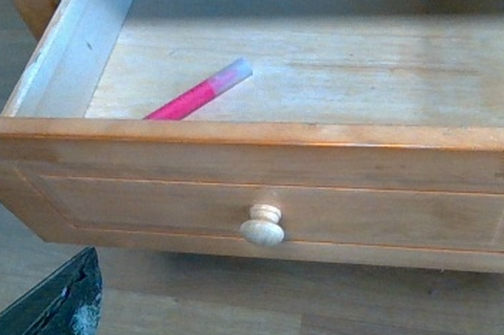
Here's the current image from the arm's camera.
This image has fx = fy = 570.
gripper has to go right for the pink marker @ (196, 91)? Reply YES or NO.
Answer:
NO
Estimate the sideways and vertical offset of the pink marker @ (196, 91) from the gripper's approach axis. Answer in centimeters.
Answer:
left: 7.0 cm, down: 11.9 cm
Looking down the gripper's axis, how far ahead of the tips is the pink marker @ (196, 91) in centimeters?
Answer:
~31.8 cm
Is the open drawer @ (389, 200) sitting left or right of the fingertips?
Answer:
right
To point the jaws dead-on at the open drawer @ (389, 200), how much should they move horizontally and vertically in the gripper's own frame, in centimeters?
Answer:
right: 5.3 cm, down: 11.5 cm
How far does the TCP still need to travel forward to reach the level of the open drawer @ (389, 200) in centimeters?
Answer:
~17.3 cm
